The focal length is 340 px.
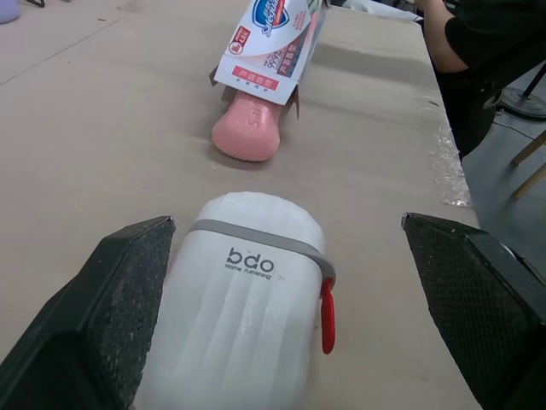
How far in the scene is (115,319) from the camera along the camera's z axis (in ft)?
0.21

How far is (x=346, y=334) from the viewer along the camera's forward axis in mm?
158

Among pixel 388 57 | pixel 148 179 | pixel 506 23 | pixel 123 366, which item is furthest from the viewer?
pixel 506 23

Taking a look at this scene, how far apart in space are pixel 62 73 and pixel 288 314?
29.8cm

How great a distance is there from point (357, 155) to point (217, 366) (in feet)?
0.66

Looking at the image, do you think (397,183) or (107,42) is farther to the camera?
(107,42)

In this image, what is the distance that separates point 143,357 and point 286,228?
87 millimetres

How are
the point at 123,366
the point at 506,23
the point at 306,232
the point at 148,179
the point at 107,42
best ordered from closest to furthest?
1. the point at 123,366
2. the point at 306,232
3. the point at 148,179
4. the point at 107,42
5. the point at 506,23

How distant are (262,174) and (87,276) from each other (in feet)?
0.57

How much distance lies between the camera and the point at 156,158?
0.23 metres

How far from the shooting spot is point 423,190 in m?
0.24

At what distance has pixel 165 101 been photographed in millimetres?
281

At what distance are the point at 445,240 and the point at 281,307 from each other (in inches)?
2.62

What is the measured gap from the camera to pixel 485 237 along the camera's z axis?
0.07m

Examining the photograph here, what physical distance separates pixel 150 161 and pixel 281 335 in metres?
0.16

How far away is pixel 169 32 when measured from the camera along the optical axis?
1.269 ft

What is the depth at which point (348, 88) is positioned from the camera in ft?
1.14

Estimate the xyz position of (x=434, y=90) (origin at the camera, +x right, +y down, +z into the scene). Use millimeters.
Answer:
(182, -130, 377)

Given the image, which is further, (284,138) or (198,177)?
(284,138)

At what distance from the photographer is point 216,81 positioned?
26.0 centimetres

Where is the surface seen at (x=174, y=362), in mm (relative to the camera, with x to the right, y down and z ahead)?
(-31, 50, 106)

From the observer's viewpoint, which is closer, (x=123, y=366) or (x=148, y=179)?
(x=123, y=366)

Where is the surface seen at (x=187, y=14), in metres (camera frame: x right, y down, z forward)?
(-0.114, -0.251, 0.440)
